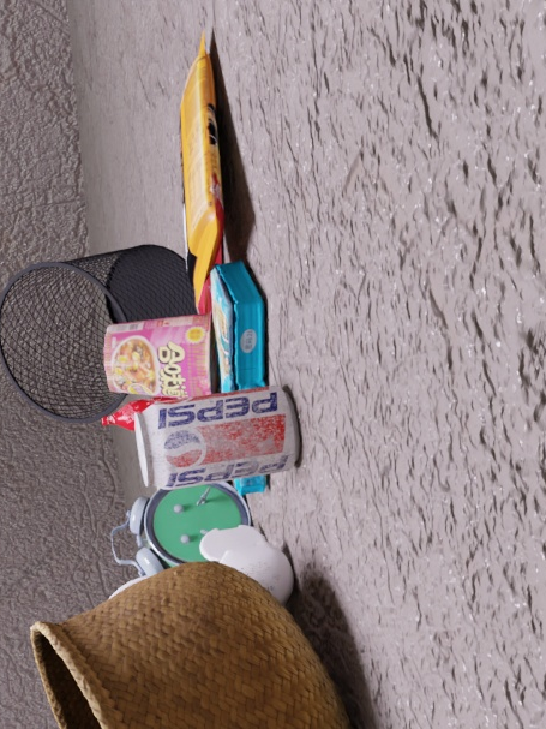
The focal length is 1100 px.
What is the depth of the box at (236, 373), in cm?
110.0
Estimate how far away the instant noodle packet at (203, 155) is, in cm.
110.1
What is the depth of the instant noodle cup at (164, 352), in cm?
113.6
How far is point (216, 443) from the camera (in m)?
0.939
